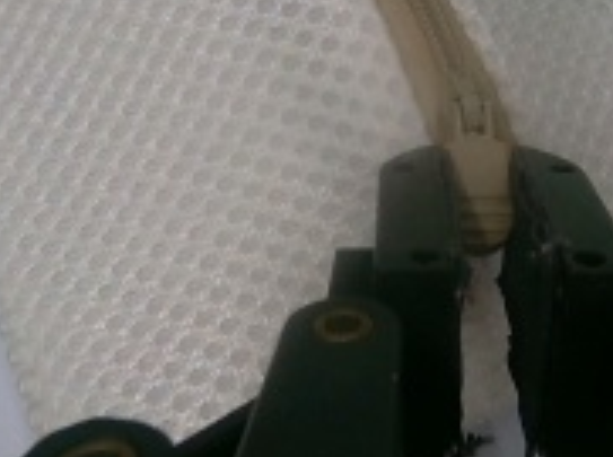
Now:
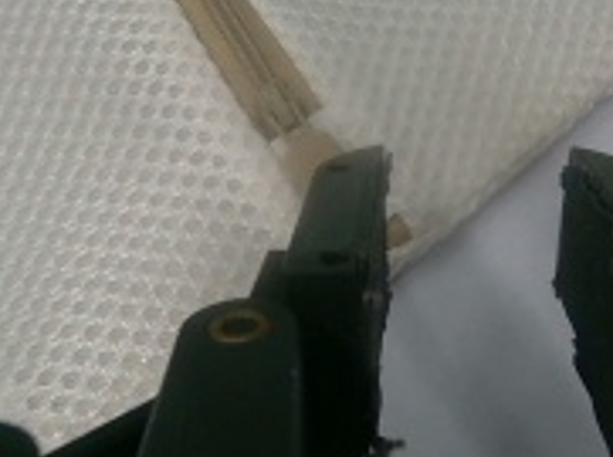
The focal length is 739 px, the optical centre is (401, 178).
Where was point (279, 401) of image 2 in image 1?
on the gripper
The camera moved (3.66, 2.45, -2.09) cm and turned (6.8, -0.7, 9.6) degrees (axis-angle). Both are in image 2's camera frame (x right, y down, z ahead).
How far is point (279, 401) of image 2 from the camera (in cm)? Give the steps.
Same point in image 1: it moves with the camera, so can't triangulate
Depth: about 6.2 cm
